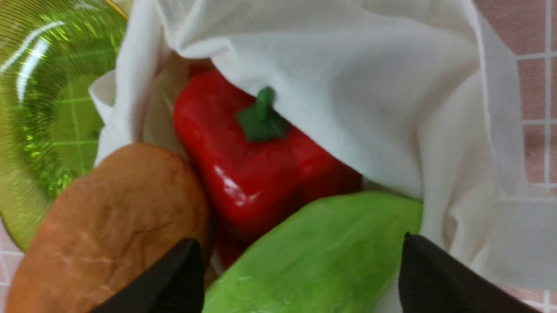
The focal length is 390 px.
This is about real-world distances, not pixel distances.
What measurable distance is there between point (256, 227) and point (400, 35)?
0.096 metres

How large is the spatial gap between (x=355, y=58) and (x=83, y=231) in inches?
4.49

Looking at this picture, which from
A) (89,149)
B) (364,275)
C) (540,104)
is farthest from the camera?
(89,149)

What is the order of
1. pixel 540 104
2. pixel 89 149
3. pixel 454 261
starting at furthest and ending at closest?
pixel 89 149
pixel 540 104
pixel 454 261

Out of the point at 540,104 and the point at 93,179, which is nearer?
the point at 93,179

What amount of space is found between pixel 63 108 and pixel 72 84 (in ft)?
0.090

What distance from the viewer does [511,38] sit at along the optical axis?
0.261 m

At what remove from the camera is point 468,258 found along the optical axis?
0.544 ft

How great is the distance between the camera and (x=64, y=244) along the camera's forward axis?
0.130 metres

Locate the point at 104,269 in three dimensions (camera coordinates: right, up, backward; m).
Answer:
(-0.058, -0.033, -0.126)

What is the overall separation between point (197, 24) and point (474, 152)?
0.127m

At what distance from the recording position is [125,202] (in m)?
0.137

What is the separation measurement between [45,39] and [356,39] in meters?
0.325

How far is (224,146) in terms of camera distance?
0.503 feet

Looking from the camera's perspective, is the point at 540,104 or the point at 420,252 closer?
the point at 420,252

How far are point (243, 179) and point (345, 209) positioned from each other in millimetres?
40

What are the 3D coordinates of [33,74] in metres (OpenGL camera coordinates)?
(-0.240, 0.085, -0.375)

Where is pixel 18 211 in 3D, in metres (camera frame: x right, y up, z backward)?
(-0.259, -0.046, -0.382)

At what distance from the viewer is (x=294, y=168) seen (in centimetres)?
15.3

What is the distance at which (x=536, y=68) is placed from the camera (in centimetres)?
25.8

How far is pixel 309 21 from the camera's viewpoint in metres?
0.165

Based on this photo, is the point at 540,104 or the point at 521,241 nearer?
the point at 521,241

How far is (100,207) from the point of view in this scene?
5.29 inches
